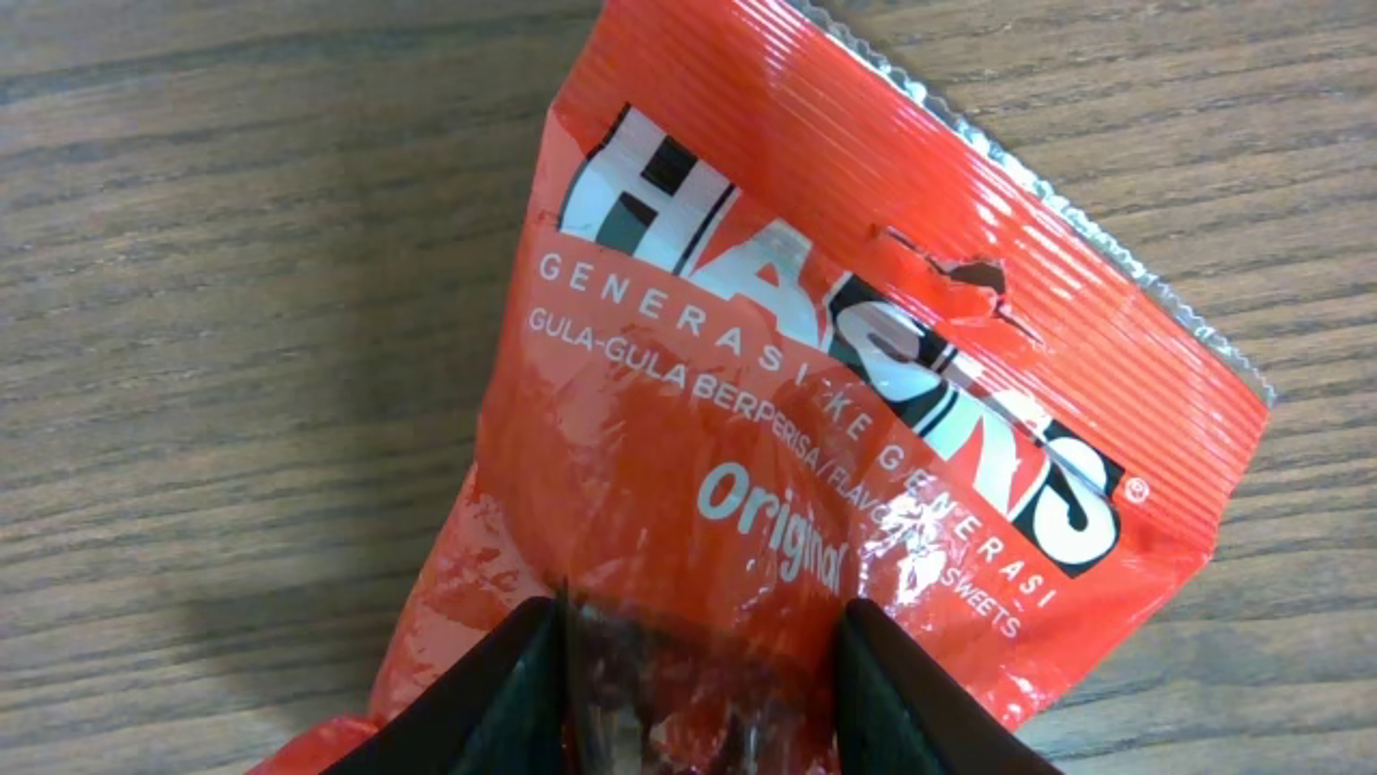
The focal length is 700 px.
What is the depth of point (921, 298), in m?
0.10
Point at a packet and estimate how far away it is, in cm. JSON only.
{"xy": [857, 388], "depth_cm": 9.2}
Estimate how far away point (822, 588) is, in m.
0.08
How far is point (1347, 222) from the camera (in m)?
0.12
